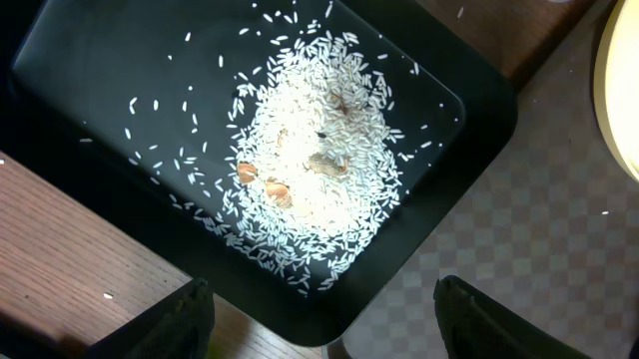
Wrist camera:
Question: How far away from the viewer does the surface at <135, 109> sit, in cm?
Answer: approx. 20.2 cm

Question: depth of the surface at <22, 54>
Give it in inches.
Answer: approx. 7.8 in

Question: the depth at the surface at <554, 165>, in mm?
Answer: approx. 206 mm

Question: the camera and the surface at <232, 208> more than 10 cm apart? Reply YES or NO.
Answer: YES

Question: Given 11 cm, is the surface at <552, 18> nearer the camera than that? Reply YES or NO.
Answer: NO

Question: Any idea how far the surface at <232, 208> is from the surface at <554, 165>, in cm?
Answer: approx. 21.1 cm

